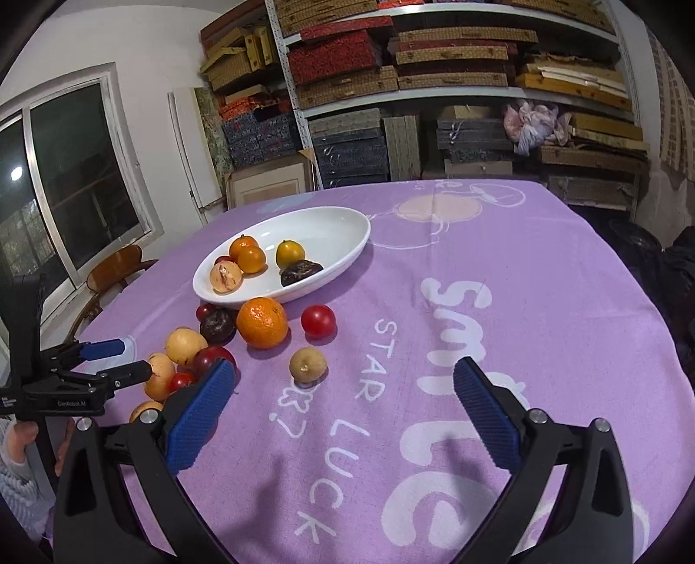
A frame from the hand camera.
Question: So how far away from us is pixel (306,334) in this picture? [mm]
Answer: 252

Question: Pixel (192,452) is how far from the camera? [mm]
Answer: 64

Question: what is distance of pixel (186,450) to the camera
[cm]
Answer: 6.2

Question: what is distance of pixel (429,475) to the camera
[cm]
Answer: 12.3

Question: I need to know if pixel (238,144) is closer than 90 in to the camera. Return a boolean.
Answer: true

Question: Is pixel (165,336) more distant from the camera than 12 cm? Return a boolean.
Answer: true

